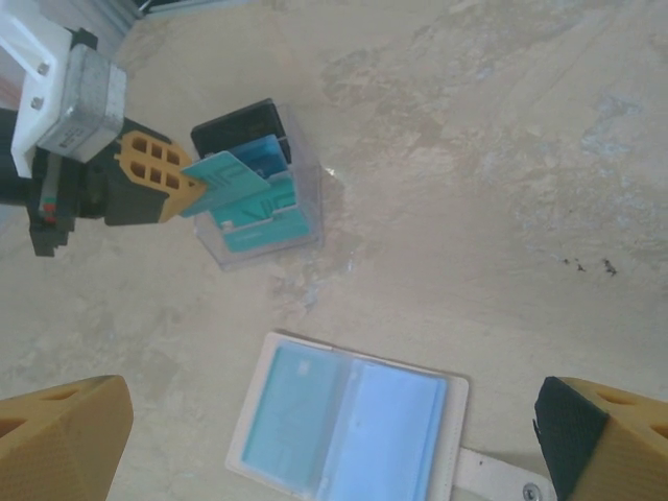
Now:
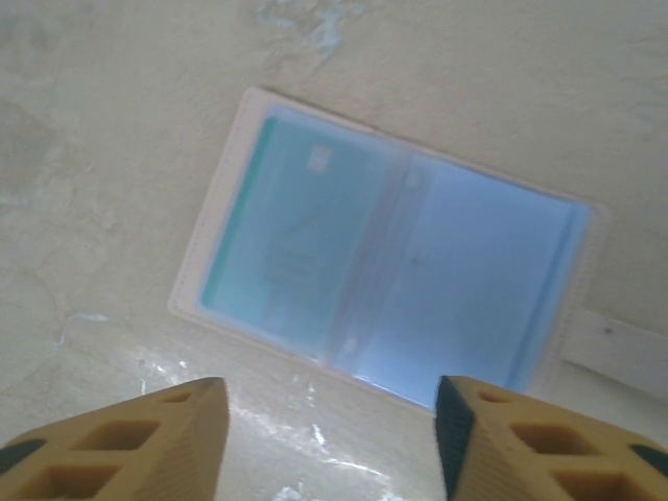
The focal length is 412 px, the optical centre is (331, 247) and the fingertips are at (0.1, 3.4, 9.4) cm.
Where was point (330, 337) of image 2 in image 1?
[312, 478]
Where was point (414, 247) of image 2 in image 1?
[357, 415]
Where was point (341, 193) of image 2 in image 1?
[314, 387]
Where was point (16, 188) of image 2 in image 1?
[156, 398]
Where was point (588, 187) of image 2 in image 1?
[454, 367]
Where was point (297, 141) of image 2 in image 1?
[292, 359]
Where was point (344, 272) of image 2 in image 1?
[317, 435]
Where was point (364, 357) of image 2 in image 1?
[332, 491]
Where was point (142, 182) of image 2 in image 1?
[217, 388]
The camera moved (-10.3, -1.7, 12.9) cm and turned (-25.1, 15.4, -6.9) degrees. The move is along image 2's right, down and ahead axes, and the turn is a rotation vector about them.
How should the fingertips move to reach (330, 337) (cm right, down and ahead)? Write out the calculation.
Match in image 1: (312, 478)
Lens distortion: small
Without the rotation = (312, 478) rotated by (25.1, -15.4, 6.9) degrees = (190, 273)
Disparity in x = 190 - 330 = -140 px
Pixels from centre = 190 - 331 = -141 px
Depth = (focal length × move right - pixels from centre × move ahead) / disparity = (412 × (-10.3) - (-141) × 12.9) / (-140) = (-4243.6 - (-1818.9)) / (-140) = -2424.7 / (-140) = 17.3 cm
Right of the camera = (x - centre x) × depth / focal length = (330 - 331) × 17.3 / 412 = 0.0 cm
Down from the camera = (y - centre y) × depth / focal length = (337 - 247) × 17.3 / 412 = 3.8 cm
Offset = (right, down, depth) - fingertips = (0.0, 3.8, 17.3) - (0.1, 3.4, 9.4) = (-0.1, 0.4, 7.9) cm
Between the fingers? no
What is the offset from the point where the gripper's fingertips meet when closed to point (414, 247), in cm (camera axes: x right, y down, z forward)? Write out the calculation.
Match in image 1: (357, 415)
Lens distortion: small
Without the rotation = (357, 415) rotated by (25.1, -15.4, 6.9) degrees = (237, 222)
Disparity in x = 237 - 414 = -177 px
Pixels from centre = 237 - 331 = -94 px
Depth = (focal length × move right - pixels from centre × move ahead) / disparity = (412 × (-10.3) - (-94) × 12.9) / (-177) = (-4243.6 - (-1212.6)) / (-177) = -3031 / (-177) = 17.1 cm
Right of the camera = (x - centre x) × depth / focal length = (414 - 331) × 17.1 / 412 = 3.4 cm
Down from the camera = (y - centre y) × depth / focal length = (247 - 247) × 17.1 / 412 = 0.0 cm
Offset = (right, down, depth) - fingertips = (3.4, 0.0, 17.1) - (0.1, 3.4, 9.4) = (3.3, -3.4, 7.7) cm
Between the fingers? no
